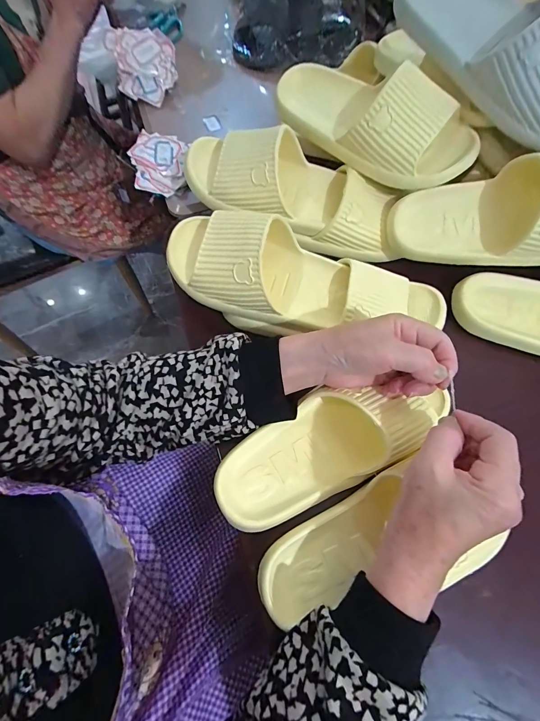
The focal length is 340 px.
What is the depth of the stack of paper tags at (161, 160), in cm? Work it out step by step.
Edges: (157, 133), (157, 194)
Real size parallel to the image plane ≈ 9.0 cm
Size in pixels = 194 - 133 = 61 px
Depth = focal length * real size / size in pixels = 340 * 9.0 / 61 = 50.2 cm
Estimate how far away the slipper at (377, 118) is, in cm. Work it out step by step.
Edges: (294, 66), (465, 171)
Real size parallel to the image plane ≈ 24.1 cm
Size in pixels = sqrt((465 - 294)^2 + (171 - 66)^2) = 201 px
Depth = focal length * real size / size in pixels = 340 * 24.1 / 201 = 40.8 cm
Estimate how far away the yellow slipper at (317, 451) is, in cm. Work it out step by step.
Edges: (218, 506), (447, 390)
Real size parallel to the image plane ≈ 24.6 cm
Size in pixels = sqrt((447 - 218)^2 + (506 - 390)^2) = 257 px
Depth = focal length * real size / size in pixels = 340 * 24.6 / 257 = 32.5 cm
